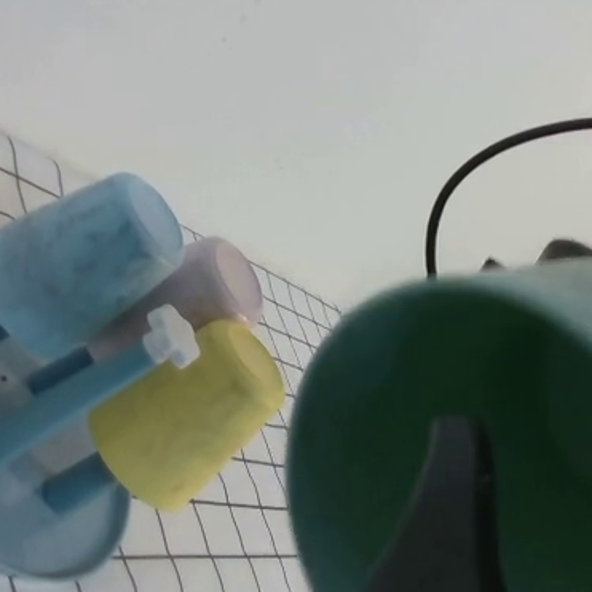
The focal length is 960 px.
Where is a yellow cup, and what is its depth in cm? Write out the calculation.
Pixel: (166, 433)
Edge pixels: (115, 474), (270, 357)
Apparent size = √((270 - 115)² + (474 - 357)²) = 194 px
Real size ≈ 10.0 cm
Distance = focal length × real size / apparent size = 960 × 10.0 / 194 = 49.5 cm
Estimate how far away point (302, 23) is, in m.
0.751
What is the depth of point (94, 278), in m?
0.487
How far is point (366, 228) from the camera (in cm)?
104.5
